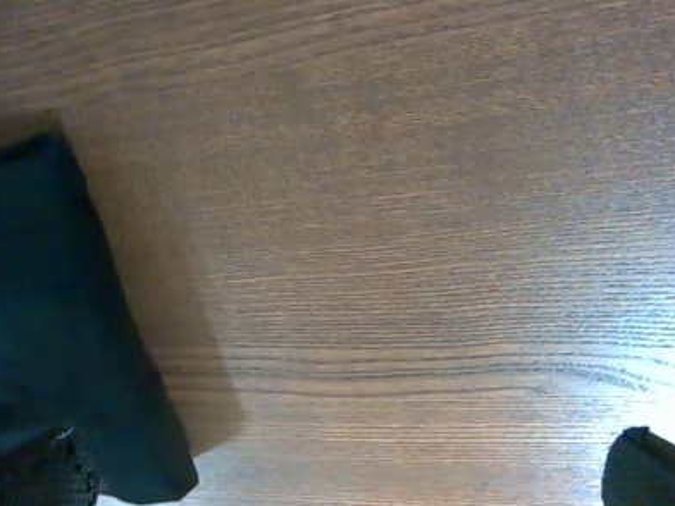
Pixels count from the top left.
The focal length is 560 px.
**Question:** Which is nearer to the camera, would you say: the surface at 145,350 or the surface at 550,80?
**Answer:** the surface at 550,80

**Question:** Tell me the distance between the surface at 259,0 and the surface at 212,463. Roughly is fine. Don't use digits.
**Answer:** twenty-six centimetres

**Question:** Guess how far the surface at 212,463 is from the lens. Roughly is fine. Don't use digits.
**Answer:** thirty-three centimetres

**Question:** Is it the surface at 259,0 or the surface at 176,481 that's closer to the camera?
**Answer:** the surface at 259,0

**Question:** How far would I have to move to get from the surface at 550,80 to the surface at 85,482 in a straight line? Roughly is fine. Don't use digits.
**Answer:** twenty-one centimetres

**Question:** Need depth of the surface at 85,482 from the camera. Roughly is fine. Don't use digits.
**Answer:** ten centimetres

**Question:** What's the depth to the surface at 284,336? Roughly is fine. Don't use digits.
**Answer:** twenty-nine centimetres

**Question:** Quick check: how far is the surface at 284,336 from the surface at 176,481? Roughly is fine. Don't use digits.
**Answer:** ten centimetres

